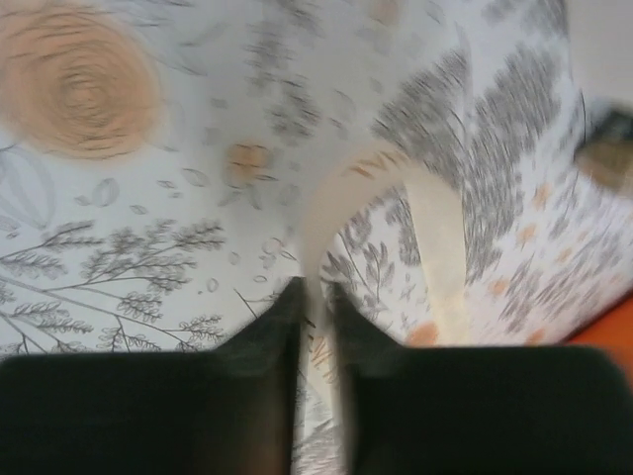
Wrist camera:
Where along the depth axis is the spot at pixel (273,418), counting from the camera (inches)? 2.4 in
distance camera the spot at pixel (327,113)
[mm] 137 mm
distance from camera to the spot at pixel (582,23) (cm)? 15.6 cm
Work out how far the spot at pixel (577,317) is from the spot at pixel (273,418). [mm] 428 mm
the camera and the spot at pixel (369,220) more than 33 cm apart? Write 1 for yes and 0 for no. 0
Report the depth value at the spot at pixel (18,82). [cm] 9.6 cm
